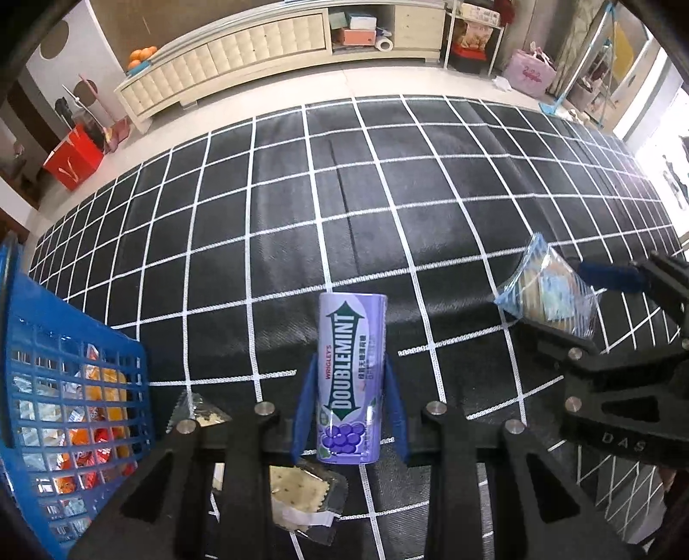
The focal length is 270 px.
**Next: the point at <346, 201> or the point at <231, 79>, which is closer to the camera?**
The point at <346, 201>.

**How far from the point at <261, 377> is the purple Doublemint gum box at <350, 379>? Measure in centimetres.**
Approx. 6.4 cm.

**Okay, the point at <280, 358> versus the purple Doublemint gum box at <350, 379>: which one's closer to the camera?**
The purple Doublemint gum box at <350, 379>.

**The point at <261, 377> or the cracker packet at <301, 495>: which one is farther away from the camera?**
The point at <261, 377>.

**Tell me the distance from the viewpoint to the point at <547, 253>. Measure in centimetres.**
Approx. 13.5 cm.

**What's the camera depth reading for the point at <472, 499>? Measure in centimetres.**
Approx. 4.0 cm.

